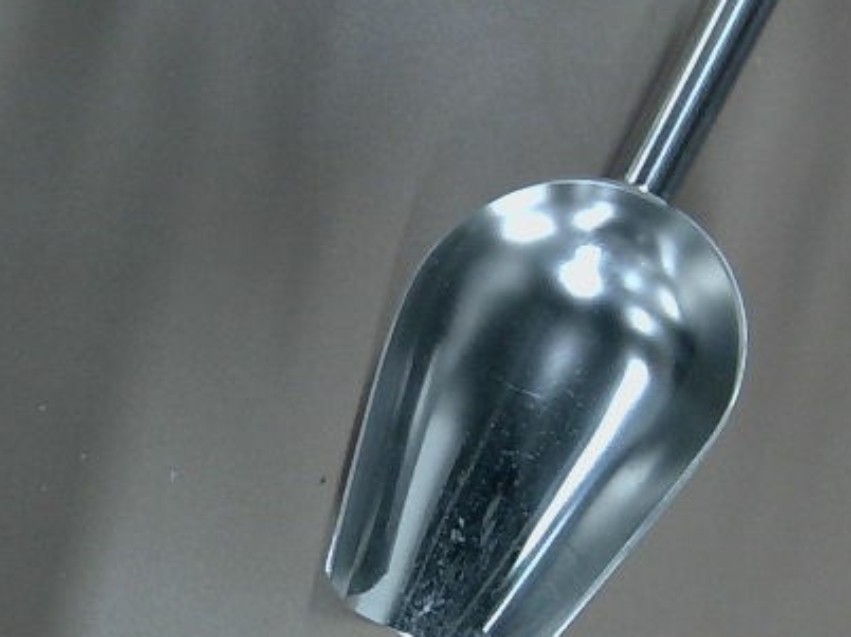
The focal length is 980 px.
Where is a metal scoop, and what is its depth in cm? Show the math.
Position in the image: (562, 362)
Edge pixels: (479, 210), (743, 330)
Span in the image = sqrt((743 - 479)^2 + (330 - 210)^2) = 290 px
Actual span ≈ 7.9 cm
Distance from the camera = focal length * actual span / span in the image = 980 * 7.9 / 290 = 26.7 cm
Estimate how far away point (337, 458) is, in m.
0.303
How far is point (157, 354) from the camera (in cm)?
29.5
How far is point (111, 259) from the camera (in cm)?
29.2
